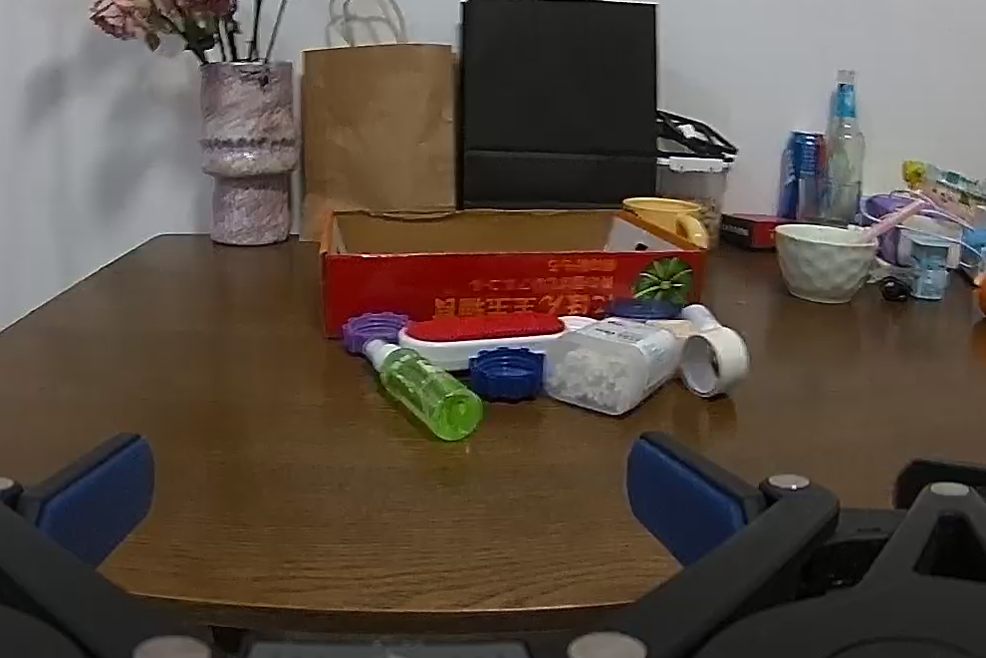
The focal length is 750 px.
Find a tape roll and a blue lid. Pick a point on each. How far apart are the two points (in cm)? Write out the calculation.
Tape roll: at (714, 362), depth ≈ 46.8 cm
Blue lid: at (504, 371), depth ≈ 48.0 cm
Difference in the image plane ≈ 14.5 cm
Depth difference = 48.0 − 46.8 = 1.2 cm
Distance = √(difference in the image plane² + depth difference²) = √(14.5² + 1.2²) = 14.5 cm
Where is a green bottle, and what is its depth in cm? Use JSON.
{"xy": [409, 380], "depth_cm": 45.9}
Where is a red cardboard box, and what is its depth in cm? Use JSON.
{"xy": [459, 262], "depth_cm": 60.2}
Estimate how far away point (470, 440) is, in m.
0.429
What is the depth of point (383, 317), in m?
0.589
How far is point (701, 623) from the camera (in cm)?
6.3
